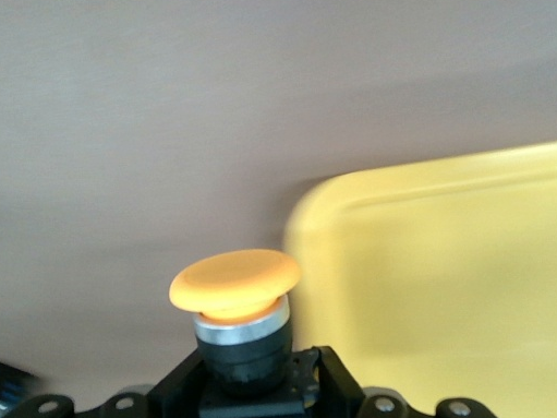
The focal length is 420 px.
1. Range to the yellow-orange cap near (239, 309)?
The camera is separated from the yellow-orange cap near (239, 309) by 0.118 m.
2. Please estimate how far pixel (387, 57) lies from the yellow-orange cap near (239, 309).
The direct distance between pixel (387, 57) and the yellow-orange cap near (239, 309) works out to 0.165 m.
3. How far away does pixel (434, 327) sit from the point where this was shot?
The estimated depth of pixel (434, 327) from the camera is 0.248 m.
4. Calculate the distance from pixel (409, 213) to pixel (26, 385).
Between pixel (409, 213) and pixel (26, 385), the distance is 0.250 m.
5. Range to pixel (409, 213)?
The distance from the camera to pixel (409, 213) is 0.234 m.
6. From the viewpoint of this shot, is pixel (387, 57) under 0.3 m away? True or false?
True.
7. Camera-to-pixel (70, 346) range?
The distance between the lens and pixel (70, 346) is 0.259 m.
